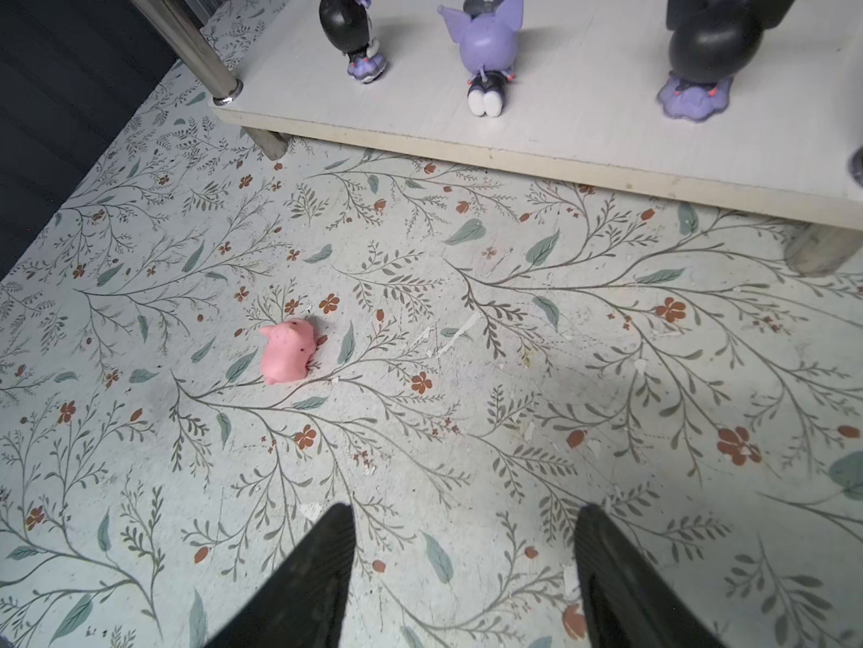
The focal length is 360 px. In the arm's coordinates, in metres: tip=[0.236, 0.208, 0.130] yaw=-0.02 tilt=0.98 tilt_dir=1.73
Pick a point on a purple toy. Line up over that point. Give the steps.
Purple toy: pixel (481, 28)
Going straight down, the gripper lands at: (517, 521)
Offset right in the image ≈ 0.010 m (measured in the arm's xy plane; from this camera angle, the point appears left of the landing spot)
Offset up in the image ≈ 0.237 m
Image right, in the arm's axes = (cos(yaw), sin(yaw)) = (cos(-0.02), sin(-0.02)) = (1.000, -0.020)
Image up, in the arm's axes = (-sin(yaw), cos(yaw)) = (0.020, 1.000)
Move = offset right × image right + offset up × image up = 0.010 × (1.000, -0.020) + 0.237 × (0.020, 1.000) = (0.015, 0.237) m
Target = tip + move = (0.236, 0.208) + (0.015, 0.237) = (0.251, 0.445) m
Distance to move = √(0.015² + 0.237²) = 0.237 m
Lined up before moving (within 0.02 m)? 0.237 ≥ 0.02, so no
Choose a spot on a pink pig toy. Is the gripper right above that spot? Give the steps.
Pink pig toy: pixel (291, 336)
Going straight down, the gripper lands at: (517, 521)
Offset right in the image ≈ -0.145 m
Offset up in the image ≈ 0.107 m
Image right, in the arm's axes = (cos(yaw), sin(yaw)) = (cos(-0.02), sin(-0.02)) = (1.000, -0.020)
Image up, in the arm's axes = (-sin(yaw), cos(yaw)) = (0.020, 1.000)
Move = offset right × image right + offset up × image up = -0.145 × (1.000, -0.020) + 0.107 × (0.020, 1.000) = (-0.143, 0.110) m
Target = tip + move = (0.236, 0.208) + (-0.143, 0.110) = (0.093, 0.318) m
Distance to move = √((-0.143)² + 0.110²) = 0.180 m
Lined up (within 0.02 m)? 0.180 ≥ 0.02, so no
